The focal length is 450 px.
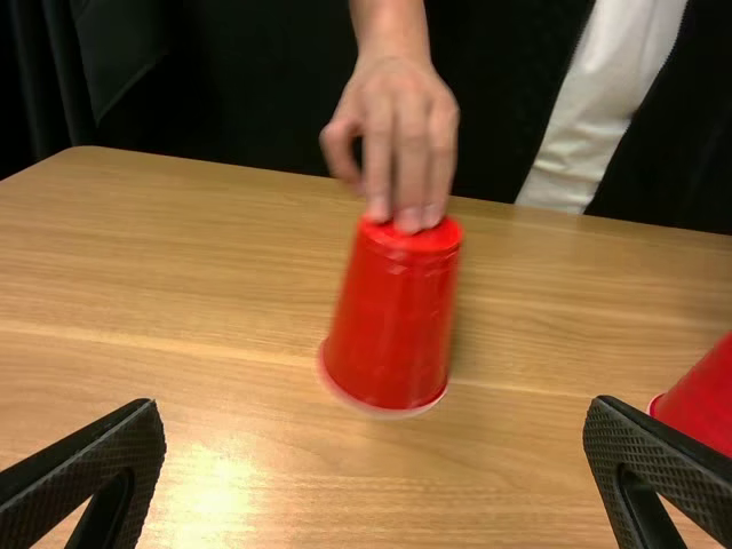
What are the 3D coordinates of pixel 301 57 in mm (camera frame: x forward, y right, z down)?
(582, -90, -281)

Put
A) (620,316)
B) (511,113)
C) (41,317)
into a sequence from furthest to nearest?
(511,113) > (620,316) > (41,317)

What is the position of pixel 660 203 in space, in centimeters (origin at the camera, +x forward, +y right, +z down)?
(64.6, 42.4, -10.1)

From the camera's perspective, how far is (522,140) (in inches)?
23.80

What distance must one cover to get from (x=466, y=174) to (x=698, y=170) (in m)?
0.321

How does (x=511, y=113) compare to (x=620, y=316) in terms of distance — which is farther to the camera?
(x=511, y=113)

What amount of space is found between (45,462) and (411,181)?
217 millimetres

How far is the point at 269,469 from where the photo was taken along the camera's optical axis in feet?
0.798

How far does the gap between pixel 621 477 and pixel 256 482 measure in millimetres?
209

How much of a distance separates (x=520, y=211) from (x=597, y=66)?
0.644 ft

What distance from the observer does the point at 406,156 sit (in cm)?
25.0

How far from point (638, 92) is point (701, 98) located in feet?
0.281

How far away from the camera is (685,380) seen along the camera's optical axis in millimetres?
294

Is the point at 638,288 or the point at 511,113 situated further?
the point at 511,113

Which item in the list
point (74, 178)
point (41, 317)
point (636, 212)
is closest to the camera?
point (41, 317)

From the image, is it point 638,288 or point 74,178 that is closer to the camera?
point 638,288

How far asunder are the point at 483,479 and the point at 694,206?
0.600m

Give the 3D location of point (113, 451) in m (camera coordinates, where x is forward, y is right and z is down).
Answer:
(0.068, -0.039, 0.027)

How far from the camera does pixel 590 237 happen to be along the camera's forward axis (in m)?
0.562

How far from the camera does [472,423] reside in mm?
288

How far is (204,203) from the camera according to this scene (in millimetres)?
499

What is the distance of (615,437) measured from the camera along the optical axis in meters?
0.072

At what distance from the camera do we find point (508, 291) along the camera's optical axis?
0.430 meters
